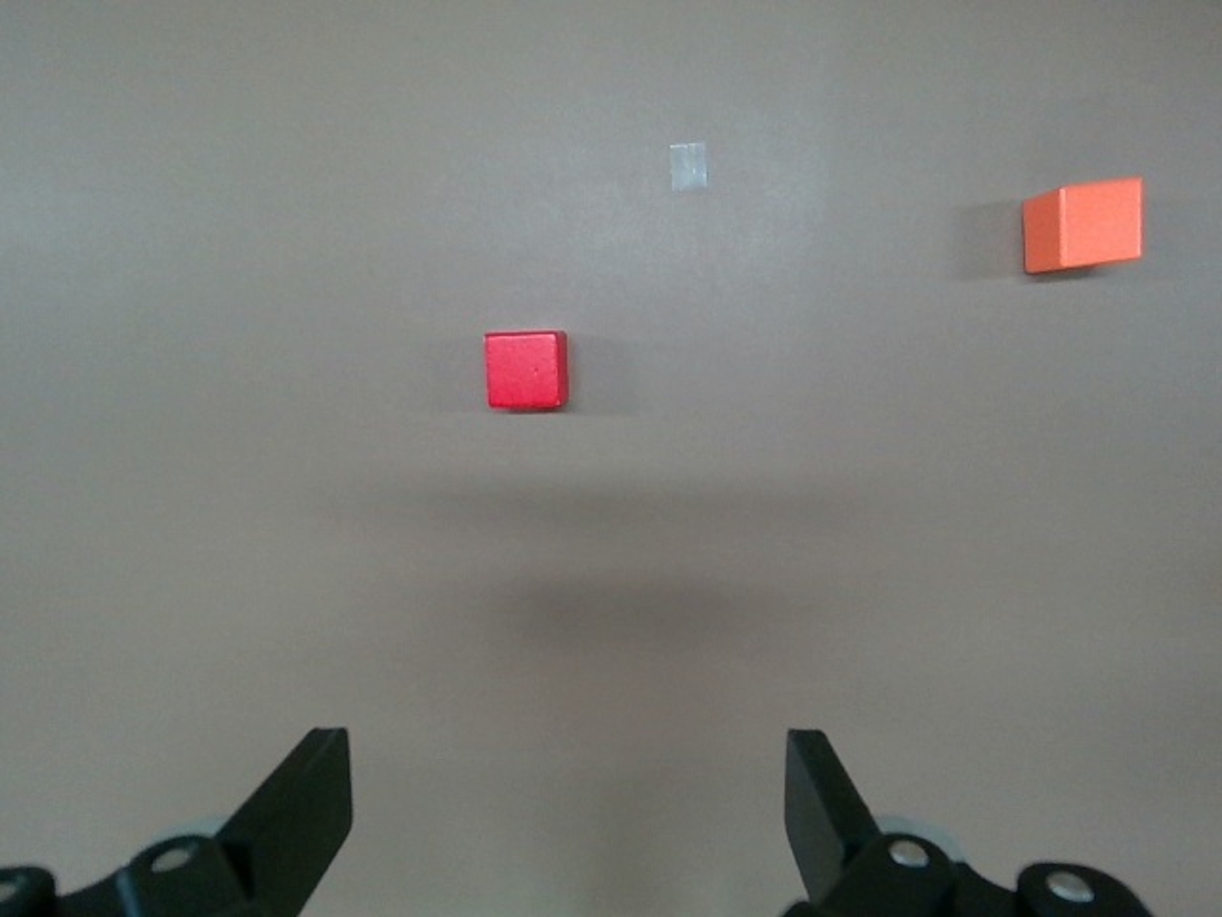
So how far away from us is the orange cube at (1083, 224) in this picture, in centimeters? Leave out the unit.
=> 45.7
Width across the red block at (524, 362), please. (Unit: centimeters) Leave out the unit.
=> 5.3
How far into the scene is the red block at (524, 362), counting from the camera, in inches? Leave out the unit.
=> 19.6
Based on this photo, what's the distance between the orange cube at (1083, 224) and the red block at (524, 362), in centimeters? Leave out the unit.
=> 36.4
